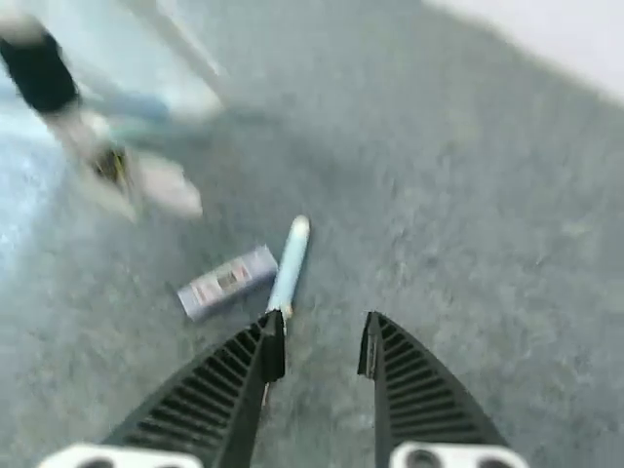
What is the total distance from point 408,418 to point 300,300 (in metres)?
0.185

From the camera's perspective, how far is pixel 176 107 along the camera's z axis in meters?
0.346

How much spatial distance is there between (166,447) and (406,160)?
0.276 m

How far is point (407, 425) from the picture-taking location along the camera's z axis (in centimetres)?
8.5

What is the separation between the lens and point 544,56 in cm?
38.1

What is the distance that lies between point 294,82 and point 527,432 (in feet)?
0.962

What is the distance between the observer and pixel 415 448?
7.4 cm

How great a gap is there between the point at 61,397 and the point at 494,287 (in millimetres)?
260

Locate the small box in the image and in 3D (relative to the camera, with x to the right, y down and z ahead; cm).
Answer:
(226, 281), at (-5.9, 2.9, 27.6)

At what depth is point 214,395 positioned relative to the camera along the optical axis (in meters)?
0.093

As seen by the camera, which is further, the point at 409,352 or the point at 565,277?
the point at 565,277

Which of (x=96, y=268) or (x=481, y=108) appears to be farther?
(x=481, y=108)

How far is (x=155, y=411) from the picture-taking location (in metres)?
0.086

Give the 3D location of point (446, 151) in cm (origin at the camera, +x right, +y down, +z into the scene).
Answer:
(9.3, -6.2, 32.7)

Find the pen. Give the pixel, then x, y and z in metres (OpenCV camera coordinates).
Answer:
(290, 261), at (-0.020, 0.017, 0.280)

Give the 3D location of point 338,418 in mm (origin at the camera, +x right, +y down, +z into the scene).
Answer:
(9, 100, 239)

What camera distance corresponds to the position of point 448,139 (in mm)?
333

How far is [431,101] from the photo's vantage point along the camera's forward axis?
0.352 m

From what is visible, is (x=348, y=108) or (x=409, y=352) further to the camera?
(x=348, y=108)
